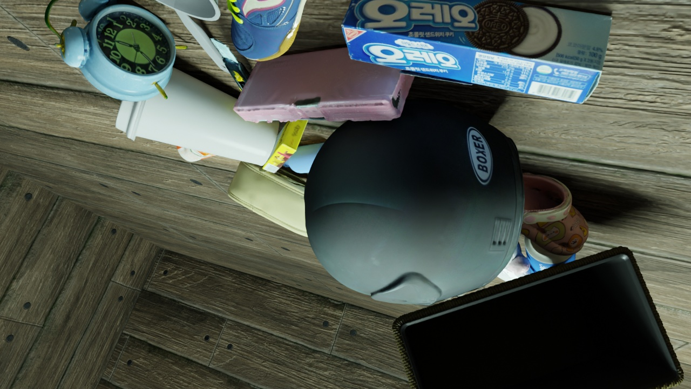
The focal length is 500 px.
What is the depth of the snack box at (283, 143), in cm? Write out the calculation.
Edges: (299, 119), (272, 173)
Physical span across the line of sight ≈ 9.9 cm
Span in the image = sqrt((299 - 272)^2 + (173 - 119)^2) = 60 px
Depth = focal length * physical span / span in the image = 500 * 9.9 / 60 = 82.5 cm
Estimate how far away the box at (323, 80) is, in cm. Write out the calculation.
Edges: (245, 83), (412, 83)
Physical span across the line of sight ≈ 19.4 cm
Span in the image = 412 - 245 = 167 px
Depth = focal length * physical span / span in the image = 500 * 19.4 / 167 = 58.1 cm
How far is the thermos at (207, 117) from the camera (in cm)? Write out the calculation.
Edges: (120, 102), (277, 135)
Physical span across the line of sight ≈ 24.7 cm
Span in the image = sqrt((277 - 120)^2 + (135 - 102)^2) = 160 px
Depth = focal length * physical span / span in the image = 500 * 24.7 / 160 = 77.2 cm
